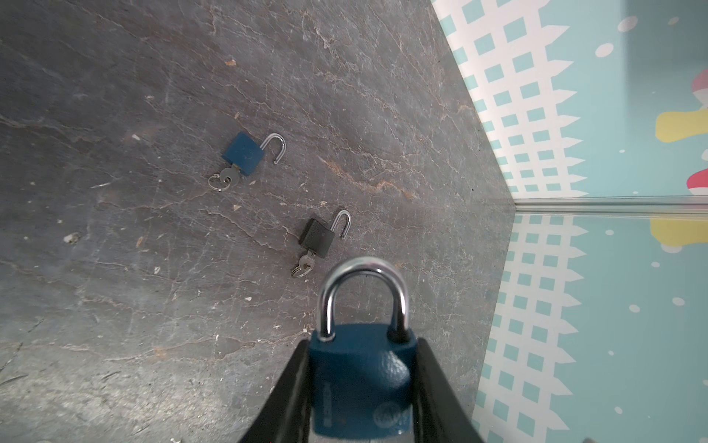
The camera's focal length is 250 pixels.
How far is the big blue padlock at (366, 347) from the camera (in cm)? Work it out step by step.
Real span ≈ 3.5 cm
Opposite edges: (309, 347), (416, 347)
Span in the image = 416 − 309 = 107 px
Depth = focal length × real span ÷ span in the image = 250 × 3.5 ÷ 107 = 8.2 cm
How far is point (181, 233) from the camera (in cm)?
18.6
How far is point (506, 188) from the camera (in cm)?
66.4
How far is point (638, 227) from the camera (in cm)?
57.9
